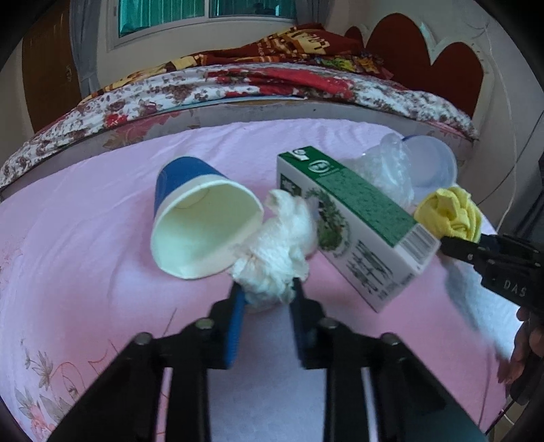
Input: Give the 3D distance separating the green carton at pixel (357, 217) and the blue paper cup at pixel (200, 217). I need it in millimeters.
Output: 122
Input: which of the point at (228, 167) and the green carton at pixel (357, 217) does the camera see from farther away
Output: point at (228, 167)
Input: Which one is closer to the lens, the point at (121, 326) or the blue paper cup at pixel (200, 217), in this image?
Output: point at (121, 326)
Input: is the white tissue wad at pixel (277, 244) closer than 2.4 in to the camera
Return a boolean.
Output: false
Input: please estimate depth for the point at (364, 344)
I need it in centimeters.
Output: 6.5
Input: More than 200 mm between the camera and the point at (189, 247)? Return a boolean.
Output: false
